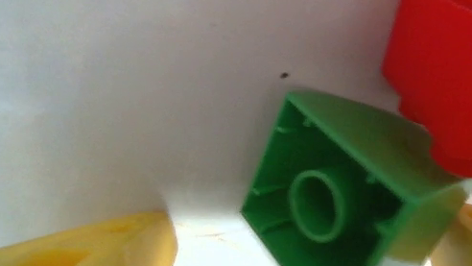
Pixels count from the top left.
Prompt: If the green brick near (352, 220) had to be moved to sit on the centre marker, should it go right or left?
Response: left

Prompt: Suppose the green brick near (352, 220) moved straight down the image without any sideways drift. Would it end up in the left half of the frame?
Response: no

